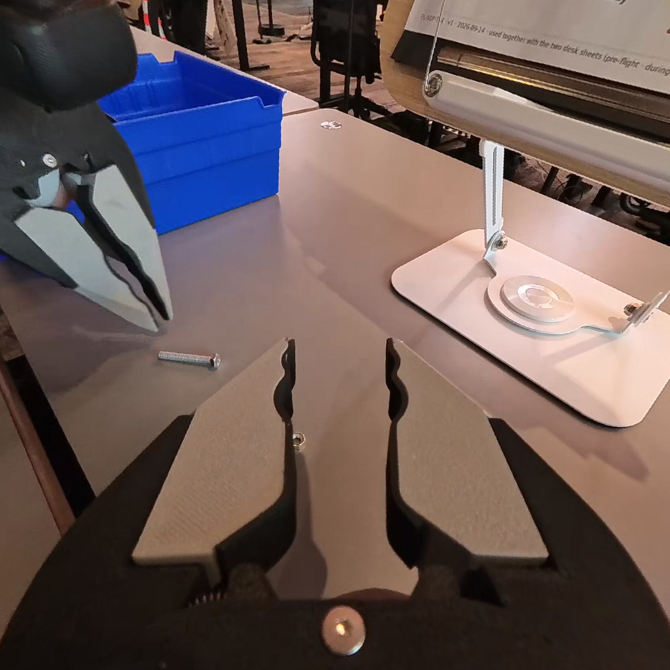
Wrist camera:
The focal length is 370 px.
measured depth of the bolt located at (189, 359) - 26.8 cm
camera proximity the point at (587, 353) vs the point at (482, 57) - the point at (482, 57)
viewer distance to the blue bin located at (207, 146) - 37.6 cm
shallower of the point at (486, 315) and the point at (633, 518) - the point at (633, 518)
closer: the point at (374, 9) or the point at (280, 309) - the point at (280, 309)
the point at (344, 298) distance from lens - 33.5 cm
true distance the bolt located at (189, 359) to the blue bin located at (207, 146) - 22.2 cm
